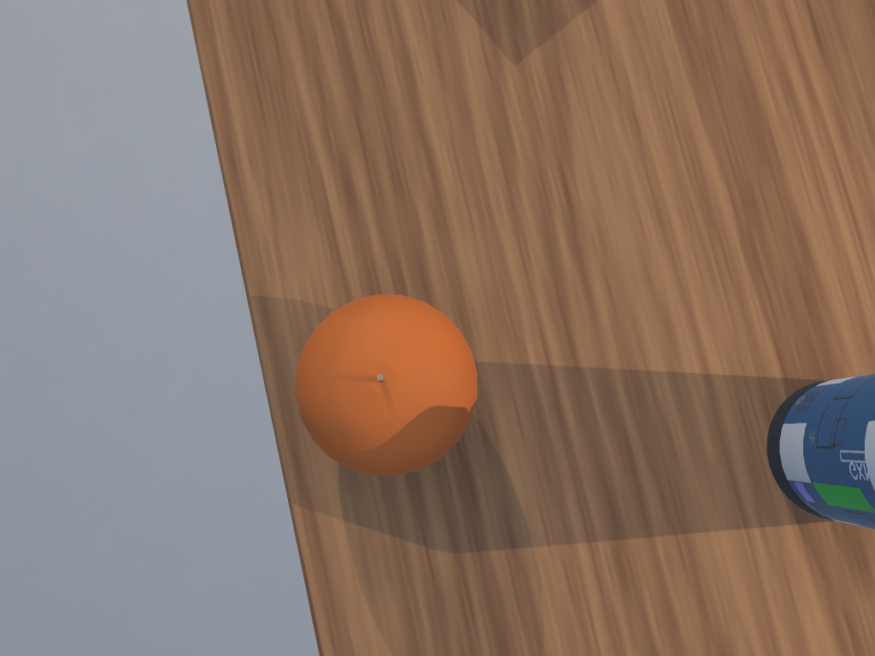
- Which of the two, pixel (301, 334) or pixel (873, 460), is further from the camera? Reply in plain English.
- Of pixel (301, 334) and pixel (873, 460), the one with the larger depth is pixel (301, 334).
- how far away is pixel (367, 313) from the camera in this shot
(in metres) Reply in plain English.
- From the lens, pixel (367, 313) is about 0.336m away.
- Work out how far pixel (873, 460) is from pixel (440, 162). (in metres) Reply in plain English.
- The 3D distance between pixel (873, 460) and pixel (440, 162) comes to 0.229m.
- Let me know the depth of pixel (440, 162). (in metres) Reply in plain English.
- The distance from the camera to pixel (440, 162) is 0.409m.
- Is pixel (23, 560) at a shallower depth than pixel (805, 489)? Return a boolean.
- false
